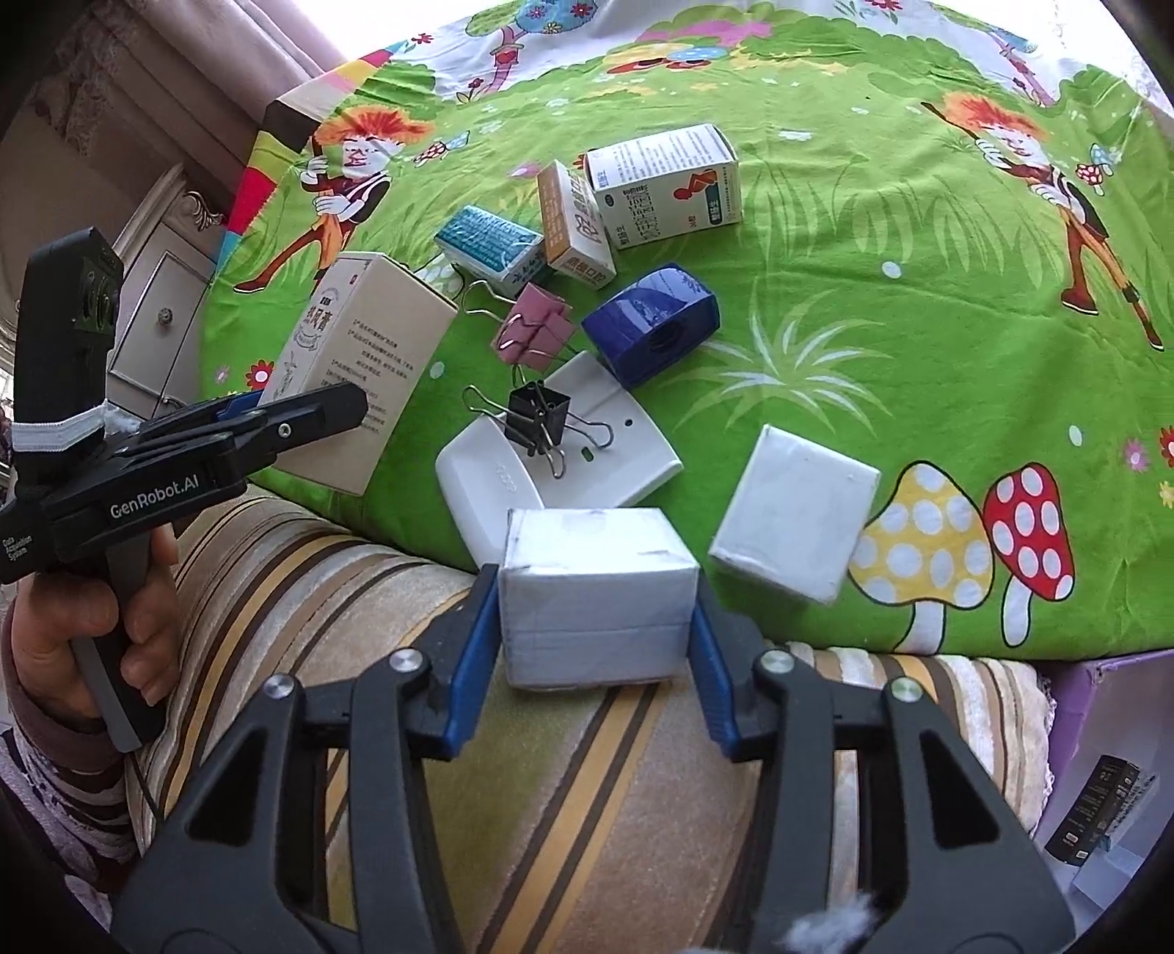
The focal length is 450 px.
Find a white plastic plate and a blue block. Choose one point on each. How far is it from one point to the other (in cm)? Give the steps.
White plastic plate: at (624, 441), depth ≈ 17.6 cm
Blue block: at (650, 322), depth ≈ 16.3 cm
Gap in the image plane ≈ 4.5 cm
Depth gap = 17.6 - 16.3 = 1.3 cm
Distance = sqrt(gap in the image plane^2 + depth gap^2) = sqrt(4.5^2 + 1.3^2) = 4.7 cm
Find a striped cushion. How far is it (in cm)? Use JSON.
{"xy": [587, 770], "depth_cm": 8.8}
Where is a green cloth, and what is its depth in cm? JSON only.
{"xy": [842, 293], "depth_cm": 17.0}
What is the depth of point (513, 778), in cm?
8.7
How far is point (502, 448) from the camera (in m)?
0.17
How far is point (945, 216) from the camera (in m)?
0.16
